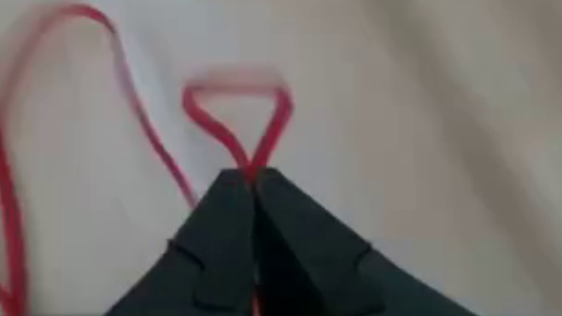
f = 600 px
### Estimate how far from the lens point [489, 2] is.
18.0 cm

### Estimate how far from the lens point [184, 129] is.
15.3 cm

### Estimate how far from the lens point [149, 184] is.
14.8 cm

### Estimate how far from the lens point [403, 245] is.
15.6 cm

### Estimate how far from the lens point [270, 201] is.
9.0 cm

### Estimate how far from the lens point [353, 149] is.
16.0 cm

